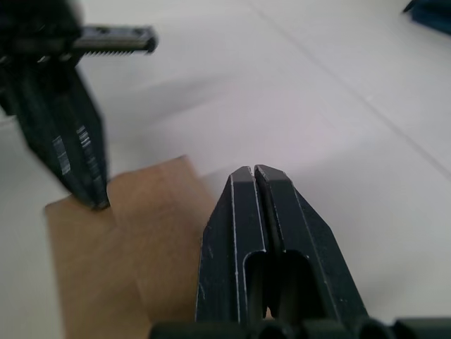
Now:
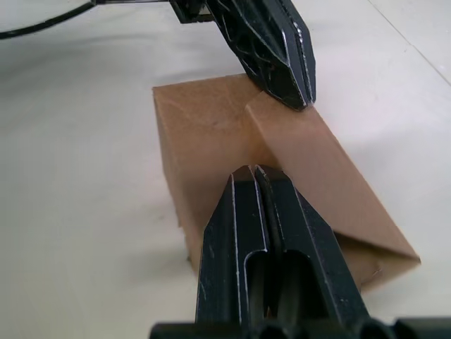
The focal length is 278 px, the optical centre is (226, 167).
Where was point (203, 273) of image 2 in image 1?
on the gripper
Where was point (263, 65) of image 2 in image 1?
moved
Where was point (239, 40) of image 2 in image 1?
moved
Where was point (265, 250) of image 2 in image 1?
on the gripper
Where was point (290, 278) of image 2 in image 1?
on the gripper
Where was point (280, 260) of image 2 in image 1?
on the gripper
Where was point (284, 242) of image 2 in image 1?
on the gripper
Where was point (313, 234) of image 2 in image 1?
on the gripper
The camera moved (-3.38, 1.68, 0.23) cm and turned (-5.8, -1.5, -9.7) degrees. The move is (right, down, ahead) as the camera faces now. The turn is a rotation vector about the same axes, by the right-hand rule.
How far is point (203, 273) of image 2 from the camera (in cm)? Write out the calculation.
In image 1: it moves with the camera, so can't triangulate
Depth ≈ 5.8 cm
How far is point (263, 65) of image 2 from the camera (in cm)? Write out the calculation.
In image 1: it moved, so can't triangulate
Depth ≈ 11.9 cm
